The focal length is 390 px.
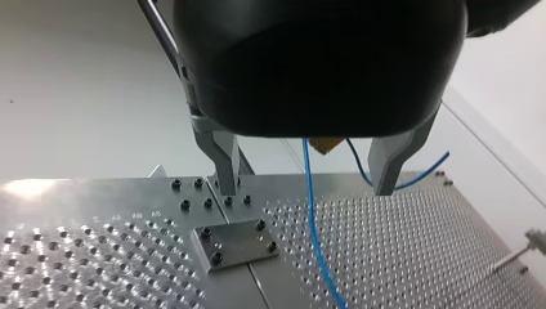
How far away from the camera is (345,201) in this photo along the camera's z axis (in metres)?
0.63

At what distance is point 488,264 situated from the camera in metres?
0.77

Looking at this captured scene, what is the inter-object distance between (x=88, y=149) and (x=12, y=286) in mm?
183

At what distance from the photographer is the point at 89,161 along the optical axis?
1.388 feet

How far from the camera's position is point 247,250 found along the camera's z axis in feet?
1.42

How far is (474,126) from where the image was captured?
1.38 metres

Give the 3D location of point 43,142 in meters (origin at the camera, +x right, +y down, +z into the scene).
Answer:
(-0.241, -0.025, 0.403)

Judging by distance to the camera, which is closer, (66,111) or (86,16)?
(66,111)

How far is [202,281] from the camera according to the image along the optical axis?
1.245 feet

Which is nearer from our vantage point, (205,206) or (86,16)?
(205,206)

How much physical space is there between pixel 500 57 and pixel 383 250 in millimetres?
1091

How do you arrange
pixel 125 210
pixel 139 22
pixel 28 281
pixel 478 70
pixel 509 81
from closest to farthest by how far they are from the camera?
pixel 28 281, pixel 125 210, pixel 139 22, pixel 509 81, pixel 478 70

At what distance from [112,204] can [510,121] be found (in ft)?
4.35

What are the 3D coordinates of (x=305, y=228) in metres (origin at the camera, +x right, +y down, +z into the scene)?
(0.038, 0.083, 0.525)

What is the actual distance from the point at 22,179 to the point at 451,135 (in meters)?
1.37

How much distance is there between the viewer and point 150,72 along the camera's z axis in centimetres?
62.7

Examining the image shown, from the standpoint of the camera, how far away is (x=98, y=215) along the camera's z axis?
0.36 m

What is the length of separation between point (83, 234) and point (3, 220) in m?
0.06

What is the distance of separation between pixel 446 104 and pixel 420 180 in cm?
70.8

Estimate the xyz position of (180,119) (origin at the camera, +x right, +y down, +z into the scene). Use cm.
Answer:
(-14.3, -7.1, 57.9)

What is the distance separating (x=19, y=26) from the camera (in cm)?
50.4

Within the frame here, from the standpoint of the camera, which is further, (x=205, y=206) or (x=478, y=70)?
(x=478, y=70)

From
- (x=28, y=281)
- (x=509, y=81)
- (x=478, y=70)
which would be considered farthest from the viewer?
(x=478, y=70)
